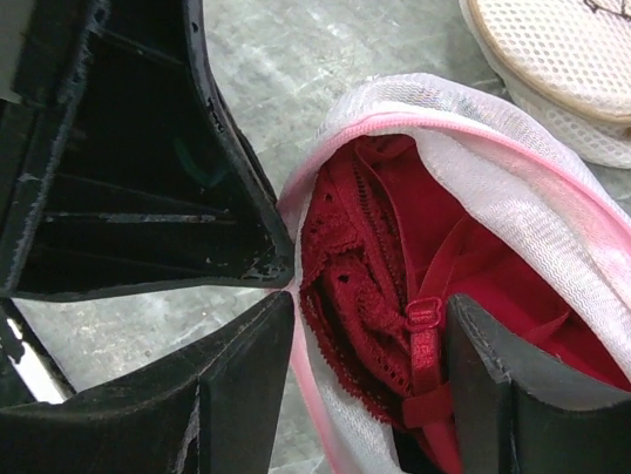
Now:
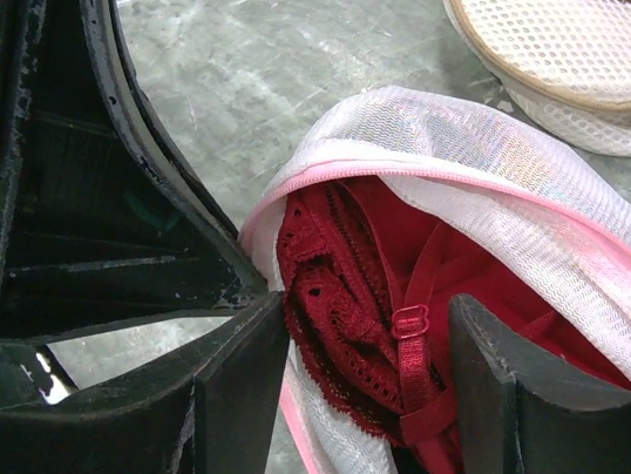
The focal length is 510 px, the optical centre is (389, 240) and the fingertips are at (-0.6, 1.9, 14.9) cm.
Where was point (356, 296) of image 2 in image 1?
[380, 286]
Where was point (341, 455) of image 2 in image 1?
[354, 438]
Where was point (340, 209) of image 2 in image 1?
[369, 195]
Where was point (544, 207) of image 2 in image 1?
[574, 193]
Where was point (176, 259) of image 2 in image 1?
[215, 220]
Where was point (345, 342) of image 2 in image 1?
[366, 330]
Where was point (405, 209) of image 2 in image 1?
[429, 199]
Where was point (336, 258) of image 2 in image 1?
[364, 247]
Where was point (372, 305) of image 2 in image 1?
[393, 295]
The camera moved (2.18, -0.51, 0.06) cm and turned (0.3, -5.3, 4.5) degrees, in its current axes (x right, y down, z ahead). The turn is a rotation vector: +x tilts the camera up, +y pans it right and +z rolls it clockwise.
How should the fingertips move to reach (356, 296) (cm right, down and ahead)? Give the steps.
Match in image 1: (380, 286)
Lens distortion: small
With the camera's turn undone = (380, 286) rotated by (-0.3, 5.3, -4.5) degrees = (431, 288)
Disparity in x = 431 - 356 = 75 px
Pixels from centre = 431 - 389 = 42 px
Depth = (focal length · move right - pixels from centre · move ahead) / disparity = (510 · 2.18 - 42 · 0.06) / 75 = (1111.8 - 2.52) / 75 = 1109.28 / 75 = 14.8 cm
Right of the camera = (x - centre x) · depth / focal length = (356 - 389) · 14.8 / 510 = -1.0 cm
Down from the camera = (y - centre y) · depth / focal length = (296 - 240) · 14.8 / 510 = 1.6 cm
From the fingertips = (right, down, depth) - fingertips = (-1.0, 1.6, 14.8) - (-0.6, 1.9, 14.9) = (-0.4, -0.3, -0.1) cm
Between the fingers? yes
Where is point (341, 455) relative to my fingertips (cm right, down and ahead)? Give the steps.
Match in image 1: (354, 438)
Lens distortion: small
With the camera's turn undone = (354, 438) rotated by (-0.3, 5.3, -4.5) degrees = (417, 441)
Disparity in x = 417 - 341 = 76 px
Pixels from centre = 417 - 389 = 28 px
Depth = (focal length · move right - pixels from centre · move ahead) / disparity = (510 · 2.18 - 28 · 0.06) / 76 = (1111.8 - 1.68) / 76 = 1110.12 / 76 = 14.6 cm
Right of the camera = (x - centre x) · depth / focal length = (341 - 389) · 14.6 / 510 = -1.4 cm
Down from the camera = (y - centre y) · depth / focal length = (455 - 240) · 14.6 / 510 = 6.2 cm
From the fingertips = (right, down, depth) - fingertips = (-1.4, 6.2, 14.6) - (-0.6, 1.9, 14.9) = (-0.8, 4.3, -0.3) cm
Between the fingers? no
